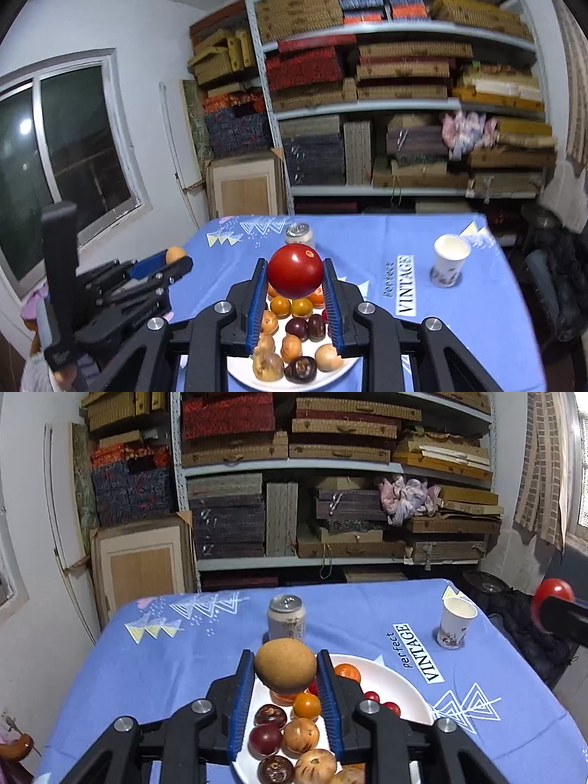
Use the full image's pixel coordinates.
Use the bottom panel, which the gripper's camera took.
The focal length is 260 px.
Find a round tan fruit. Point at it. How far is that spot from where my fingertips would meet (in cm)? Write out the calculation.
Where the fingertips would meet: pixel (283, 661), depth: about 13.1 cm
Round tan fruit: pixel (286, 664), depth: about 11.2 cm
Ahead = object depth - fingertip depth = 11.2 - 13.1 = -1.9 cm
Right of the fingertips: about 0.1 cm
Down from the fingertips: about -0.3 cm
Distance = sqrt(ahead^2 + right^2 + down^2) = sqrt((-1.9)^2 + 0.1^2 + (-0.3)^2) = 1.9 cm
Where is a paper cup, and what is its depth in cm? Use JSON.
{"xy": [456, 627], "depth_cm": 39.9}
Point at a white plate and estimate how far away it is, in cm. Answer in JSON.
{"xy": [397, 688], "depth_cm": 33.6}
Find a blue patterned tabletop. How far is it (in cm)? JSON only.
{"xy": [170, 679], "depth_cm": 39.0}
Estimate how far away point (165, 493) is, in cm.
125.1
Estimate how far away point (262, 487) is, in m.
1.28
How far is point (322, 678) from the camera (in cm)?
10.3
